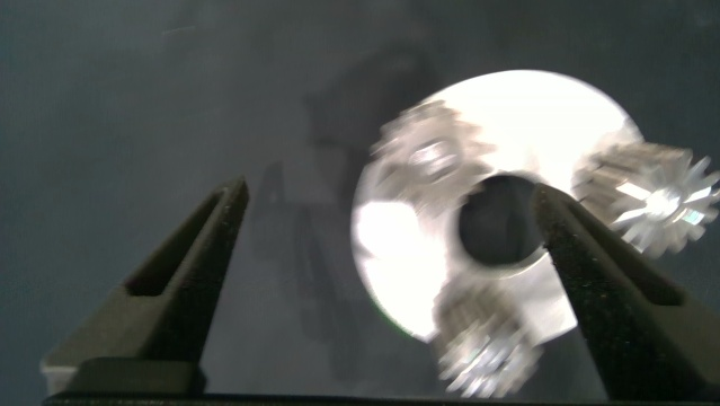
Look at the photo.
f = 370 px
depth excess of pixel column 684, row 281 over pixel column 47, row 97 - 3cm
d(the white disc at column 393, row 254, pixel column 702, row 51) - 16cm
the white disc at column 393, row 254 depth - 18cm
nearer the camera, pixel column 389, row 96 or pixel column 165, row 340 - pixel column 165, row 340
